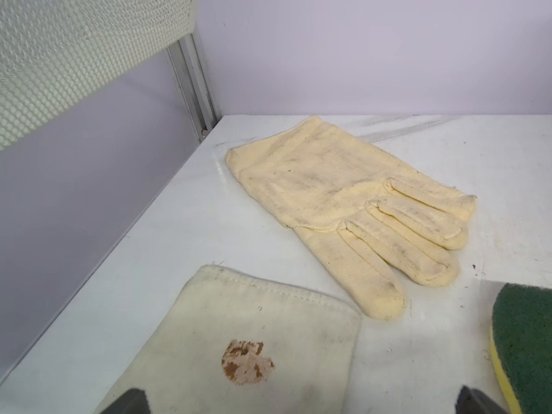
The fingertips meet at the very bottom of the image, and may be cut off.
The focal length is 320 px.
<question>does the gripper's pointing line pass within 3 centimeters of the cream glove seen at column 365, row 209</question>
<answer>No</answer>
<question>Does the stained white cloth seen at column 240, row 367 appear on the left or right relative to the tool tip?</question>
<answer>Left</answer>
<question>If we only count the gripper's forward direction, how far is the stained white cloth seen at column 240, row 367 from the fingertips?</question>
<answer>7.1 centimeters</answer>
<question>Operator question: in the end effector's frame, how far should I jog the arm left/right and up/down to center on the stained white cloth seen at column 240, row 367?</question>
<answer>3.9 centimeters to the left and 6.7 centimeters down</answer>
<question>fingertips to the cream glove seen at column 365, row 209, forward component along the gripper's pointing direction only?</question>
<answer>18.5 centimeters</answer>
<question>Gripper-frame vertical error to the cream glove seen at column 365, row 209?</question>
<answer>2.2 centimeters down</answer>
